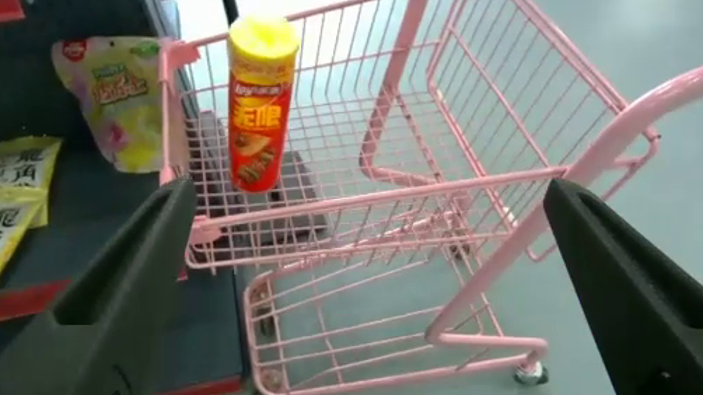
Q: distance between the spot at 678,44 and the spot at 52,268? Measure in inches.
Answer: 90.7 in.
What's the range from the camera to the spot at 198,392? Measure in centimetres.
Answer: 93.1 cm.
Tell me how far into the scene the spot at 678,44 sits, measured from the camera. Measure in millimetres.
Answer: 1940 mm.
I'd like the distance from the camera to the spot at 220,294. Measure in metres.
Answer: 1.009 m.
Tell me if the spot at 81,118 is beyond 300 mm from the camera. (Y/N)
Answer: Y.
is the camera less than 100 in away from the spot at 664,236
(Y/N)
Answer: Y.
